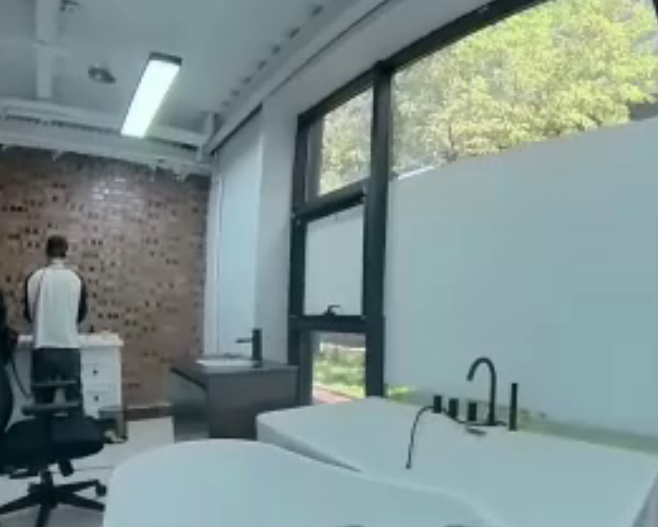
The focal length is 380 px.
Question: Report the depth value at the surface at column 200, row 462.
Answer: Roughly 1.38 m

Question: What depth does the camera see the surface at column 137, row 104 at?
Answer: Roughly 3.33 m

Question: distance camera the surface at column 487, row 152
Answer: Roughly 2.03 m

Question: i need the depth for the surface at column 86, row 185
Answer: Roughly 4.44 m

